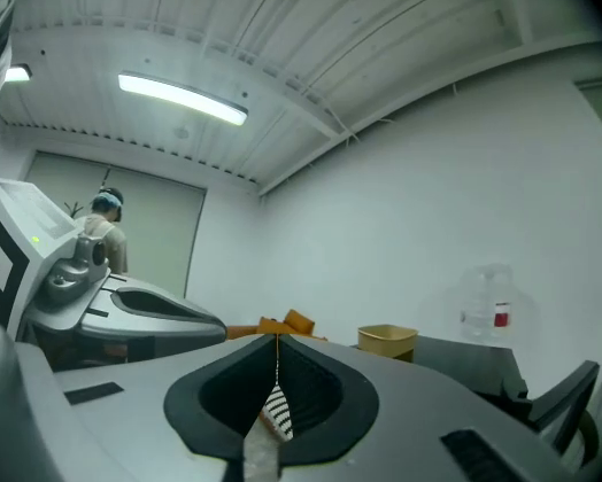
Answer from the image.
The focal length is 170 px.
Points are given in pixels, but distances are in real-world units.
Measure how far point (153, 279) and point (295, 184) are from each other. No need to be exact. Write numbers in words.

Two hundred forty-five centimetres

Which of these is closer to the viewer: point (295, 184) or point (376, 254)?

Point (376, 254)

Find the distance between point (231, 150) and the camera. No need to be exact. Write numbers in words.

Two hundred thirteen centimetres

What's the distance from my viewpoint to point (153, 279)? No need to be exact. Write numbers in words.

One hundred ninety-eight centimetres

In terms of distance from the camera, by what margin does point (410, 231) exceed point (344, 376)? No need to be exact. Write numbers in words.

One hundred one centimetres

